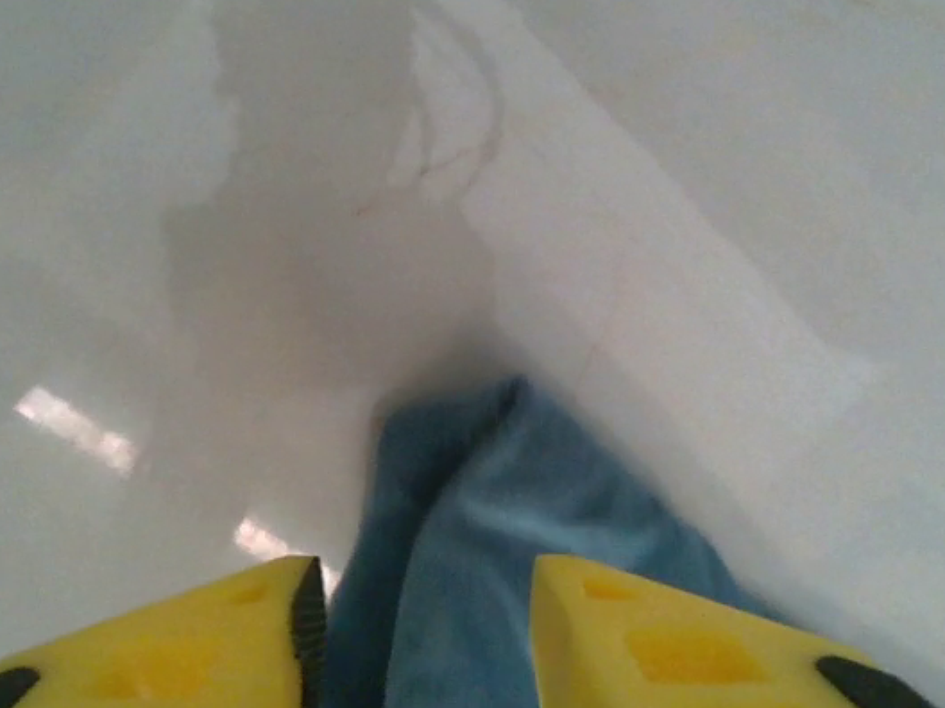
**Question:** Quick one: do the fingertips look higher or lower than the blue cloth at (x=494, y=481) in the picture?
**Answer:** The fingertips are lower in the picture.

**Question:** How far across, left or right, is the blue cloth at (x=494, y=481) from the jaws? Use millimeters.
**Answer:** Looks like 13mm right.

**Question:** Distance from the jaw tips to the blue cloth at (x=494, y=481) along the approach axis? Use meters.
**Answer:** Around 0.032m forward.

